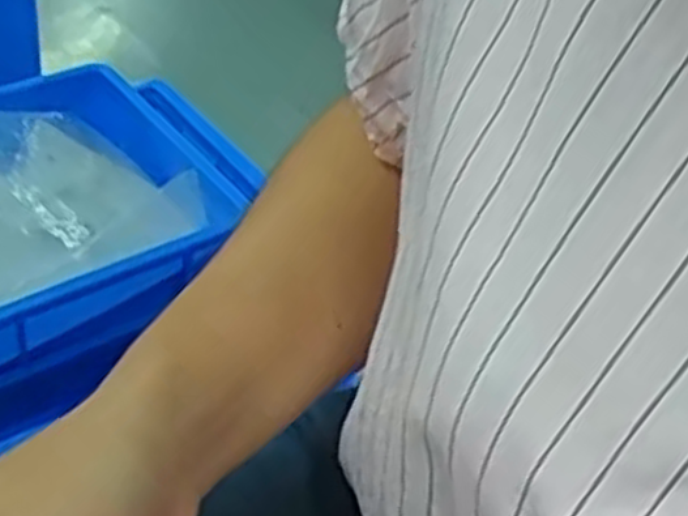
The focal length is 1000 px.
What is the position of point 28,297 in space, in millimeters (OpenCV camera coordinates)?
(-232, 29, 717)

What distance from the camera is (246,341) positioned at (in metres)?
0.358

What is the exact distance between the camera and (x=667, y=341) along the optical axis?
0.226 metres

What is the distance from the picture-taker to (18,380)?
0.763m

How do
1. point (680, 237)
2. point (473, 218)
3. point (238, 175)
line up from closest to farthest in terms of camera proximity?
point (680, 237) < point (473, 218) < point (238, 175)

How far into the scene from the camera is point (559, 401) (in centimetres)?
24.2

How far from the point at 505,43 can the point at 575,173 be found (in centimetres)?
4.1

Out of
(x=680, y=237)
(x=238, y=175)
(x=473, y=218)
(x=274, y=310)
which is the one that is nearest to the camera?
(x=680, y=237)

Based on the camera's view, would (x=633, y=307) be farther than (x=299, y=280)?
No

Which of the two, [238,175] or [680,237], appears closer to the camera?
[680,237]

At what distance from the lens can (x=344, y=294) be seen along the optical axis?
39.8cm

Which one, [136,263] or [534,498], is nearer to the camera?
[534,498]

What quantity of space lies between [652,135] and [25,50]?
115.1 centimetres

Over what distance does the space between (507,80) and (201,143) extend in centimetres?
76.0

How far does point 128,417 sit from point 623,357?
0.150 m

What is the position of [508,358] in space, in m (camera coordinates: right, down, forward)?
(0.040, 0.024, 0.249)

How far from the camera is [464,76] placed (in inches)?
10.60

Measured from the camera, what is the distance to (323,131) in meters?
0.451

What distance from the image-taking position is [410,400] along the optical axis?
0.956 feet

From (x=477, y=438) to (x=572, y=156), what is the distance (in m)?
0.075

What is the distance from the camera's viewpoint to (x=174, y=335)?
1.135 ft

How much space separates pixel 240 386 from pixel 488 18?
0.156 metres

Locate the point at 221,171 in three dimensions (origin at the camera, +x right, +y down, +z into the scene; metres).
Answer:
(-0.121, -0.085, 0.981)
